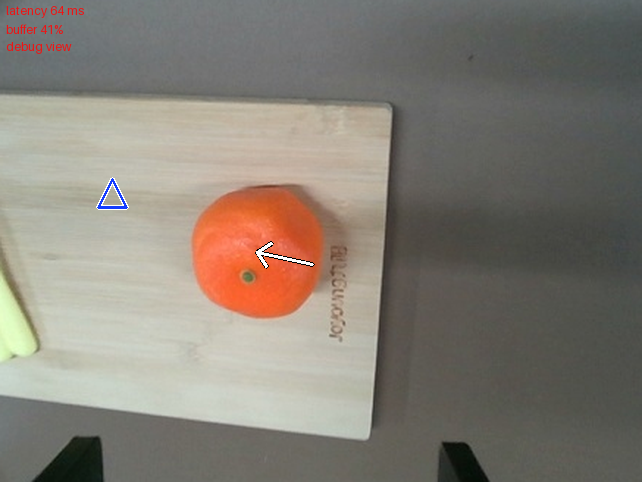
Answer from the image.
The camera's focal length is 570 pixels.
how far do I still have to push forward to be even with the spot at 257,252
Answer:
0.14 m.
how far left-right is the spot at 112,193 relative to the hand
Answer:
0.11 m to the left.
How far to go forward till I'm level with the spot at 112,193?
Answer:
0.20 m.
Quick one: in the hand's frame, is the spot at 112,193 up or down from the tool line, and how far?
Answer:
0.09 m up.
